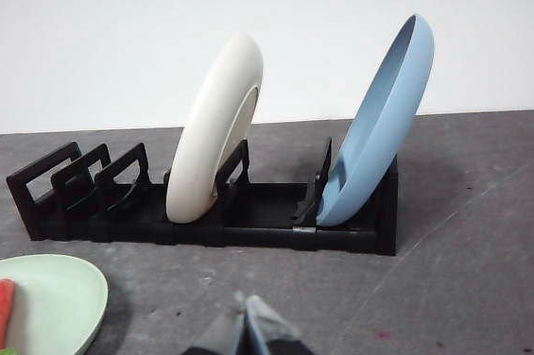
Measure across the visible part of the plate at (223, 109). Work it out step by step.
True size ≈ 17.9 cm
Opposite edges: (180, 222), (251, 39)
Size in the image = √((251 - 180)² + (222 - 39)²) = 196 px
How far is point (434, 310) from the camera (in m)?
0.32
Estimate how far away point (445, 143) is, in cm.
60.0
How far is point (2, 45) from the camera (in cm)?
83.3
